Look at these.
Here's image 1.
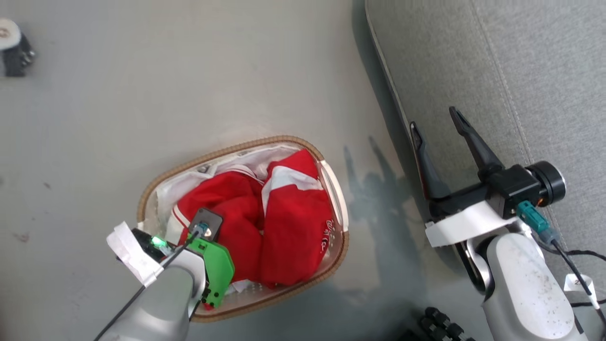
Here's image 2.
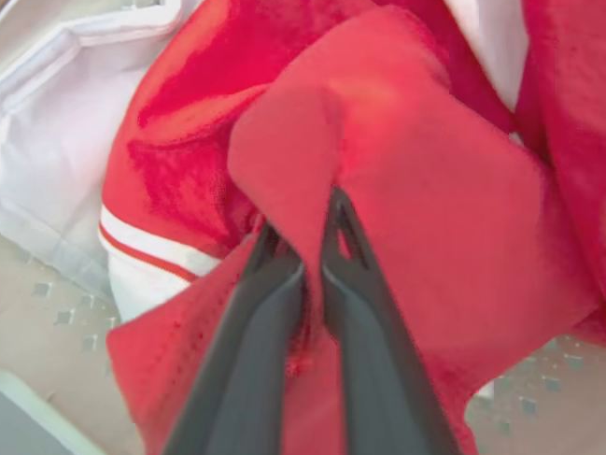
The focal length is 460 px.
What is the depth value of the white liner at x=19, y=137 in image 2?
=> 136 millimetres
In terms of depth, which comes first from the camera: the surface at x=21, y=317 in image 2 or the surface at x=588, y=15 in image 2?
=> the surface at x=588, y=15 in image 2
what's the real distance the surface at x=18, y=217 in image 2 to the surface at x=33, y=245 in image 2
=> 13 millimetres
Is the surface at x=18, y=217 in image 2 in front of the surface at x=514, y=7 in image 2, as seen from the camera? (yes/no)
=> no
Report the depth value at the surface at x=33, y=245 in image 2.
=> 154 millimetres
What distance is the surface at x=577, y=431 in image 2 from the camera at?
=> 161 millimetres
